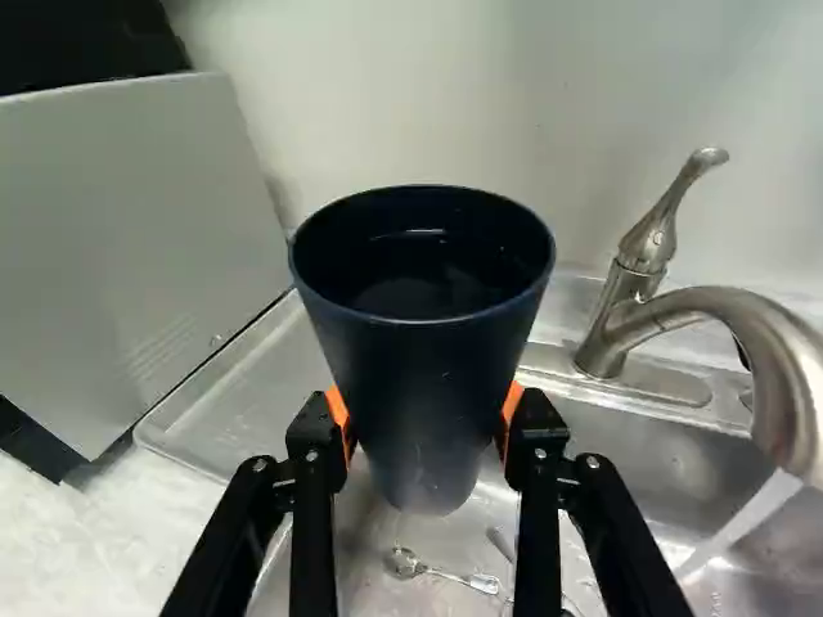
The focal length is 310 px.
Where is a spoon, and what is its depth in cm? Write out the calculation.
Pixel: (401, 562)
Opposite edges: (383, 559), (499, 582)
Apparent span = sqrt((499 - 383)**2 + (582 - 559)**2) = 118 px
True span ~ 15.9 cm
Depth = focal length * true span / apparent span = 310 * 15.9 / 118 = 41.8 cm
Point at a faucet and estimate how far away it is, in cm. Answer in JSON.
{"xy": [598, 359], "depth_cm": 36.7}
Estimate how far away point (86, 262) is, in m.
0.264
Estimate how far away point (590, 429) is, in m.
0.394
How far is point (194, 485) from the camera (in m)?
0.306
